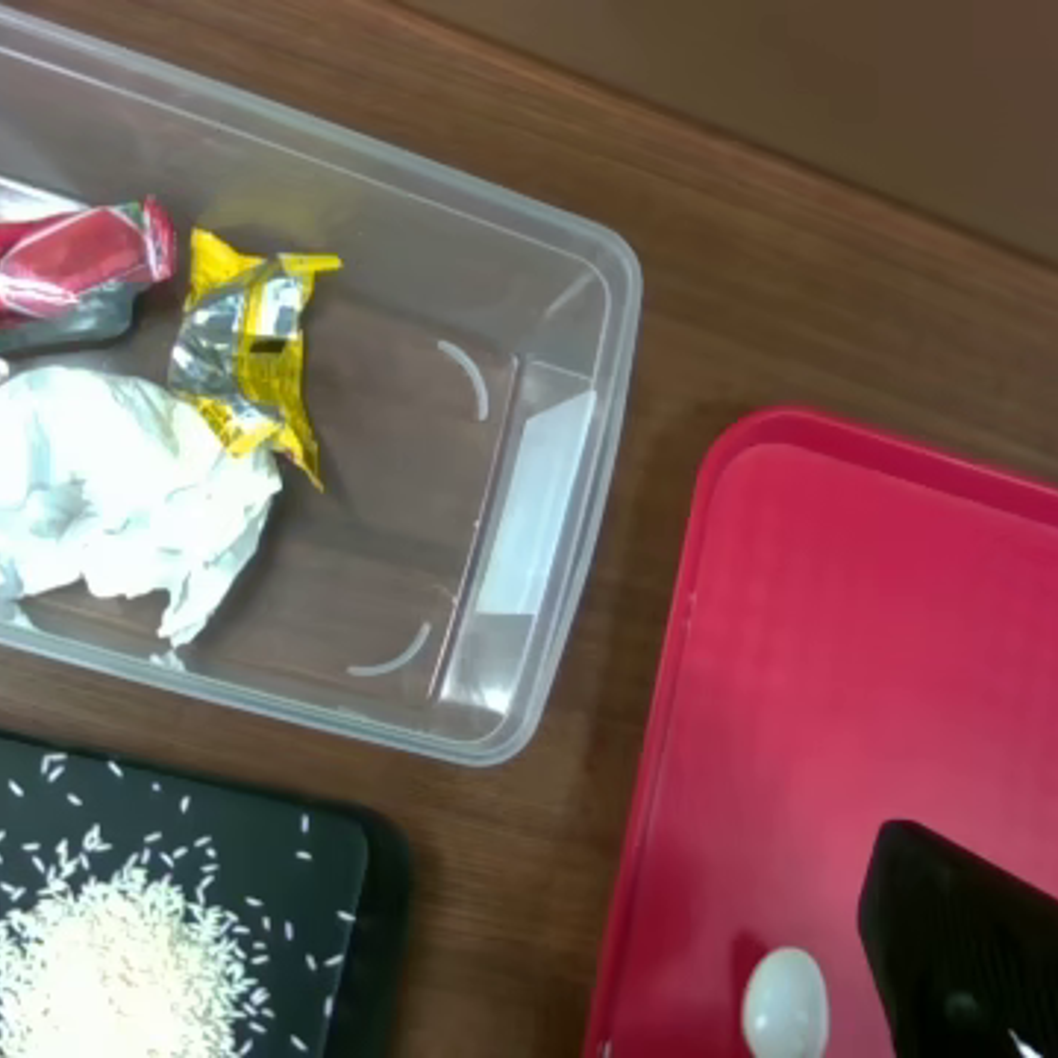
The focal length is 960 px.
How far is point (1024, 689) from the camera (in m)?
0.442
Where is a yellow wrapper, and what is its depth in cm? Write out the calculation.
Pixel: (236, 371)
Endpoints: (244, 453), (259, 260)
Size in pixels = √((259 − 244)² + (453 − 260)²) = 194 px
Real size ≈ 6.9 cm
Depth = focal length × real size ÷ size in pixels = 960 × 6.9 ÷ 194 = 34.1 cm
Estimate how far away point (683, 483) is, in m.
0.425
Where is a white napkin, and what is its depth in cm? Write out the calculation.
Pixel: (98, 489)
Endpoints: (85, 578), (138, 379)
Size in pixels = √((138 − 85)² + (578 − 379)²) = 206 px
Real size ≈ 7.7 cm
Depth = focal length × real size ÷ size in pixels = 960 × 7.7 ÷ 206 = 35.9 cm
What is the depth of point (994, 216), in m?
0.454
